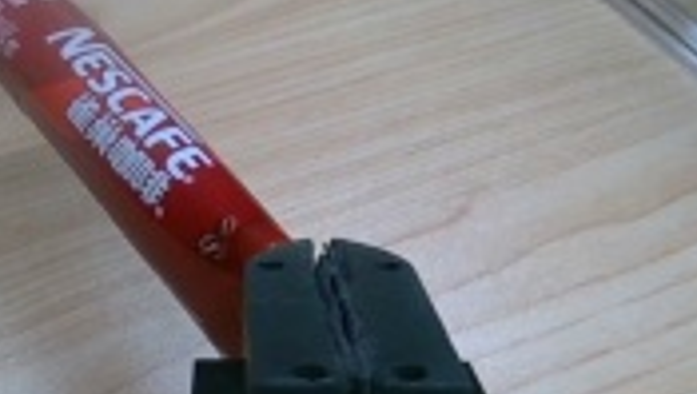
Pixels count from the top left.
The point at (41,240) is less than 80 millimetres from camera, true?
No
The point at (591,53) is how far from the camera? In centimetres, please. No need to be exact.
26 centimetres or so.
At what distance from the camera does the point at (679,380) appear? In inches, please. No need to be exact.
Its depth is about 7 inches.
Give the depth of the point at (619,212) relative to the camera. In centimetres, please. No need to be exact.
The depth is 21 centimetres.
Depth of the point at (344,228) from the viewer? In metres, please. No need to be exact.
Roughly 0.19 metres.
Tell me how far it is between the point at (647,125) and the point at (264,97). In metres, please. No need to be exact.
Roughly 0.10 metres.
